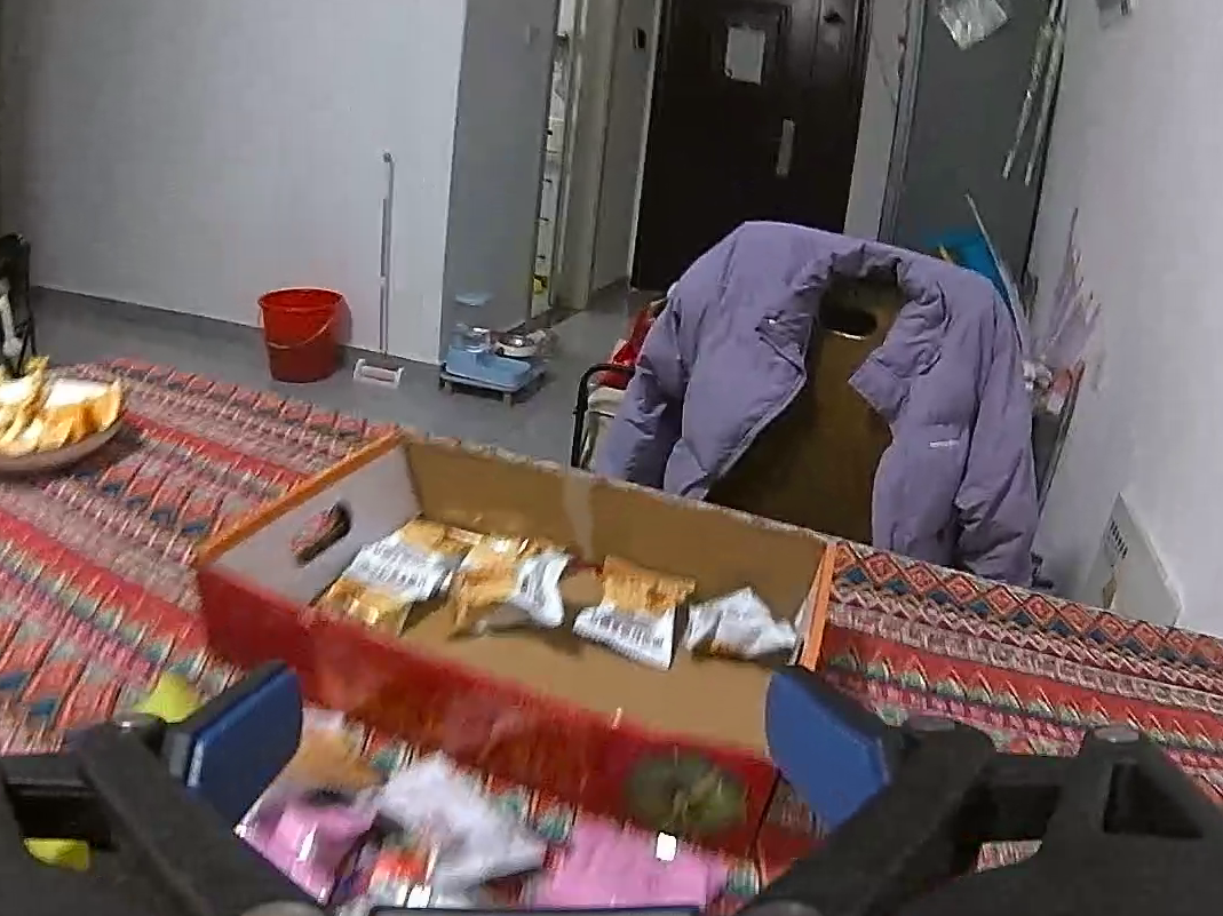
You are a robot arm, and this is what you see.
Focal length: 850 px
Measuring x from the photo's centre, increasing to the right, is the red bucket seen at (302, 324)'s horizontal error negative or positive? Negative.
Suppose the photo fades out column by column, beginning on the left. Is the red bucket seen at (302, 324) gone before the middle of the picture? Yes.
